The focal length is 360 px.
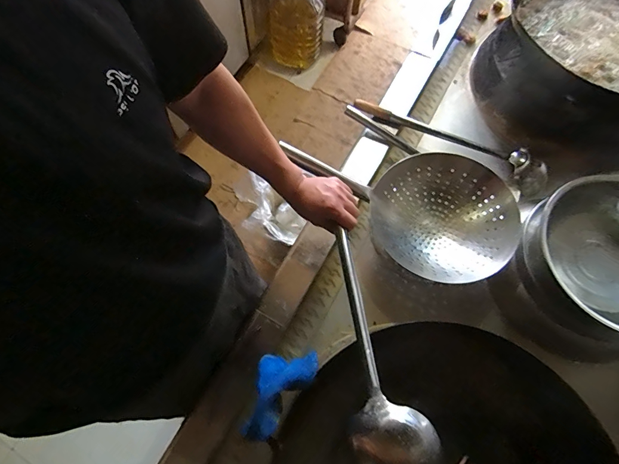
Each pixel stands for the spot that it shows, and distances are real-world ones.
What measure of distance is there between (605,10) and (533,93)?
265 mm

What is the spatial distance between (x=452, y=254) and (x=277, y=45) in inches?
68.11

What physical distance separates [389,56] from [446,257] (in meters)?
1.736

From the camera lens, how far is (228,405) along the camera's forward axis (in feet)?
2.204

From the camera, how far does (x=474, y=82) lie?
3.342ft

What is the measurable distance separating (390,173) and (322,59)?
1.564m

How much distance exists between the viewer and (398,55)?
2.160 metres

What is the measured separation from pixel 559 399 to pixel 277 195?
1060 mm

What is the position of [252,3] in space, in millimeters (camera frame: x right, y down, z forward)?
(-285, -1143, 1768)

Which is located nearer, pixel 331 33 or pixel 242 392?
pixel 242 392

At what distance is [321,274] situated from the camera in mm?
824

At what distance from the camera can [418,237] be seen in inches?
32.97

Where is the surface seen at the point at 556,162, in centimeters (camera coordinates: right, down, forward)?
(57.8, -16.4, 86.8)

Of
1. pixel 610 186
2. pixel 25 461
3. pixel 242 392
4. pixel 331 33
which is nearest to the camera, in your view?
pixel 242 392

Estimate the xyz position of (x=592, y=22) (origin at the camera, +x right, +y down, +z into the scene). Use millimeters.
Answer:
(676, -503, 889)

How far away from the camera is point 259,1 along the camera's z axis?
1.760m

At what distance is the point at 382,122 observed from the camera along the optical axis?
929mm

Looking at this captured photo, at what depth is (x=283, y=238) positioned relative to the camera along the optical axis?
1.294 meters

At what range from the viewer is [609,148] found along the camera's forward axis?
808mm

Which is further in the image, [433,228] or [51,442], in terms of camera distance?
[51,442]

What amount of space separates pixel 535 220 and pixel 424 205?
0.762ft

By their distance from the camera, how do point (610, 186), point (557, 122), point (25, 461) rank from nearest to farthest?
point (610, 186)
point (557, 122)
point (25, 461)

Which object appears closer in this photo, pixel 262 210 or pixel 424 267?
pixel 424 267
